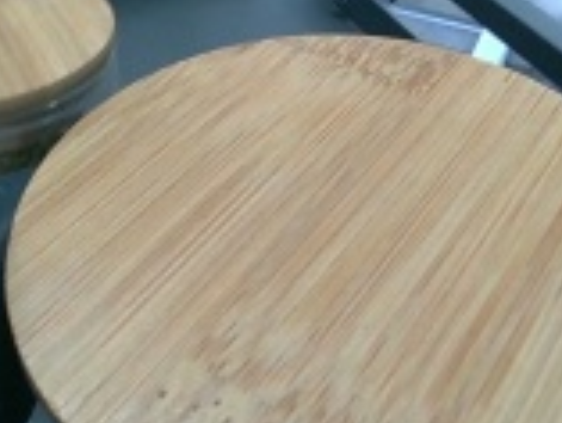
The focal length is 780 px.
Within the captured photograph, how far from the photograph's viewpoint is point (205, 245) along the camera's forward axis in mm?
73

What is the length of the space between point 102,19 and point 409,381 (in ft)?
0.488

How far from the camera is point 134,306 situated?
6.8cm

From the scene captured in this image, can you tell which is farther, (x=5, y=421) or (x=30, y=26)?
(x=30, y=26)

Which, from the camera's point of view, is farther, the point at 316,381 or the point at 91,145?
the point at 91,145

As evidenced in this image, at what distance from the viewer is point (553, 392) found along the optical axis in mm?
62

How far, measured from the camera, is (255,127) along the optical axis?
85 mm

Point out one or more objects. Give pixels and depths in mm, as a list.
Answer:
- jar lid (352, 281): 70 mm

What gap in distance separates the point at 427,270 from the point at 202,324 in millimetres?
21

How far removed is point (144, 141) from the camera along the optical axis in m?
0.084

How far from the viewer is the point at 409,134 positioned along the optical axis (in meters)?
0.084

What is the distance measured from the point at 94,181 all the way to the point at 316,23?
0.966 feet

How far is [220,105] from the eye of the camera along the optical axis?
8.8 centimetres

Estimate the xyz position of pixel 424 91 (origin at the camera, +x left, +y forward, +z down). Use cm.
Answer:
(-1.7, 9.0, -1.4)

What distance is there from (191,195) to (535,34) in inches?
8.06

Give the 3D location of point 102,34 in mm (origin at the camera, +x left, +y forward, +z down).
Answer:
(43, 182, -42)

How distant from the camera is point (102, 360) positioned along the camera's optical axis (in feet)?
0.209

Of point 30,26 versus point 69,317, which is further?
point 30,26
